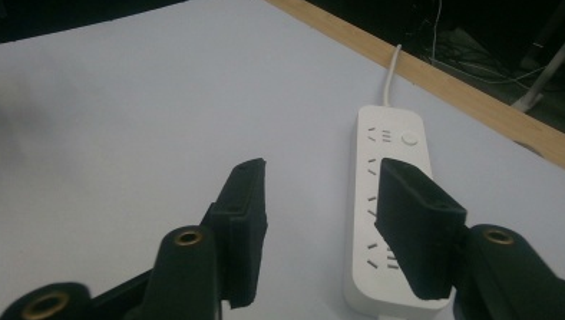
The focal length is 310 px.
- So how far away from us is the power strip at <363, 228> in this picture?
(A) 6.5 centimeters
(B) 12.1 centimeters
(C) 22.5 centimeters
- (C)
- Distance from camera to point <70, 223>: does it exceed 10 centimeters?
(A) Yes
(B) No
- (A)
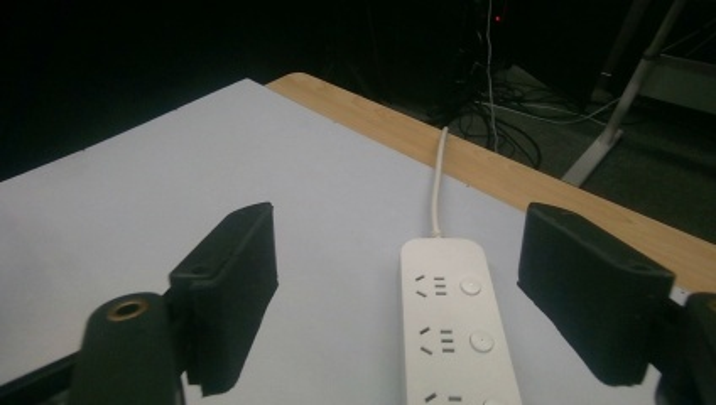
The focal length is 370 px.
- So how far away from us is point <363, 299> in this picture?
(A) 29.5 centimeters
(B) 18.0 centimeters
- (A)
- Distance from camera to point <395, 152>: does it exceed 100 centimeters?
(A) No
(B) Yes
- (A)
